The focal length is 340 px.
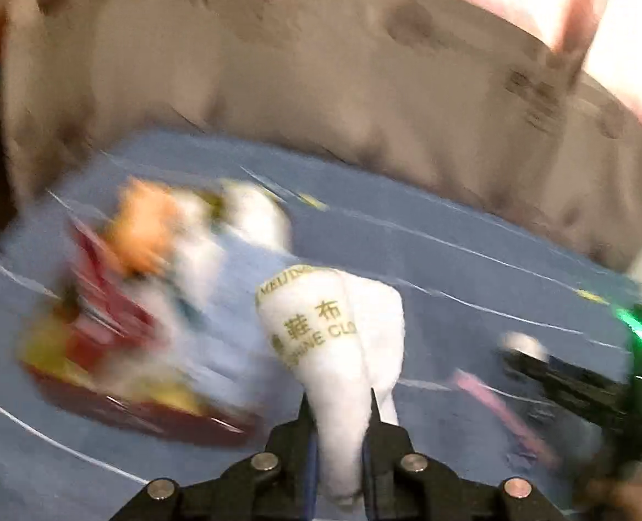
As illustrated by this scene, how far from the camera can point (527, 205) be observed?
0.58 metres

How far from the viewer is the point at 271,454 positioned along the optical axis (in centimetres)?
7.5

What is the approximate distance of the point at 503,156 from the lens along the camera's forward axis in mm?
525

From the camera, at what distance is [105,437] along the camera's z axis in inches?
6.52

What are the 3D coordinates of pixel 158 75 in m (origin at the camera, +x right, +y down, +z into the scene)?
(-0.292, -0.343, 0.493)

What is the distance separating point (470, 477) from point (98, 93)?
761mm

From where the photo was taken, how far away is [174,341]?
0.19m

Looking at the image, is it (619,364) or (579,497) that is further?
(619,364)

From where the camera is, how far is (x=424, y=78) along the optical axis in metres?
0.47

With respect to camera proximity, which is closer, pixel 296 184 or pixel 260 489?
pixel 260 489

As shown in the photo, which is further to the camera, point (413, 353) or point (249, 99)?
point (249, 99)

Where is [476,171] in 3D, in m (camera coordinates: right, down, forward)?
(0.279, -0.170, 0.559)

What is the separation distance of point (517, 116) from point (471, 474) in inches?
21.37

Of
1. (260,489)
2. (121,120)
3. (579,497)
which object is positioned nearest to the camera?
(260,489)

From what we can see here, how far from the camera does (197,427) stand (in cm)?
17.4

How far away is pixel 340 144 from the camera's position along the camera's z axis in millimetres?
555

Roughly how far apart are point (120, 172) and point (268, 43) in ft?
0.96

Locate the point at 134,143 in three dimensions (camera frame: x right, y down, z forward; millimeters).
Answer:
(-309, -205, 480)

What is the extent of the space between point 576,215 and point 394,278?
0.52 m

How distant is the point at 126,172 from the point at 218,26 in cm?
28.0

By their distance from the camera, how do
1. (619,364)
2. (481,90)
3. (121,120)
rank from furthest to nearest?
(121,120)
(481,90)
(619,364)

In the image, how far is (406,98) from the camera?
19.56 inches

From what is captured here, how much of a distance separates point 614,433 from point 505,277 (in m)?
0.30
